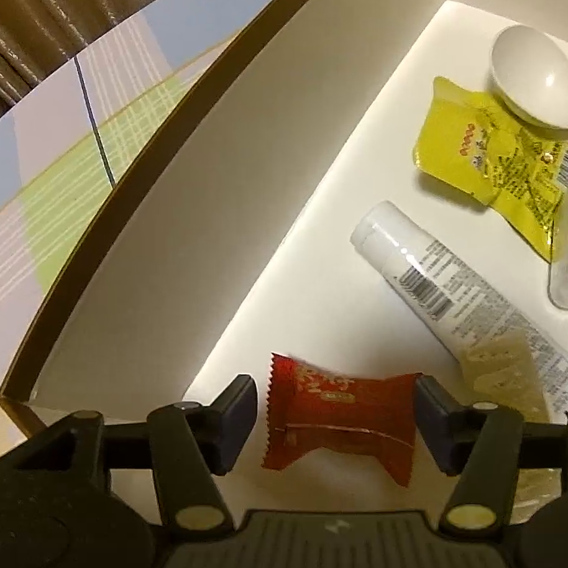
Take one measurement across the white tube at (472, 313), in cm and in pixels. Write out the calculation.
True span ≈ 3.5 cm
Edges: (444, 345), (495, 288)
Apparent span = √((495 - 444)² + (345 - 288)²) = 76 px
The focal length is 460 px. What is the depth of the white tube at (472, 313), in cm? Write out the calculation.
Distance from the camera = focal length × true span / apparent span = 460 × 3.5 / 76 = 21.2 cm
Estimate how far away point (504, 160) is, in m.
0.218
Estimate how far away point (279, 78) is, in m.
0.173
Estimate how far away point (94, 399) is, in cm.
15.5
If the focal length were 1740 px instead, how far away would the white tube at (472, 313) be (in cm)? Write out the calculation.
Distance from the camera = focal length × true span / apparent span = 1740 × 3.5 / 76 = 80.1 cm
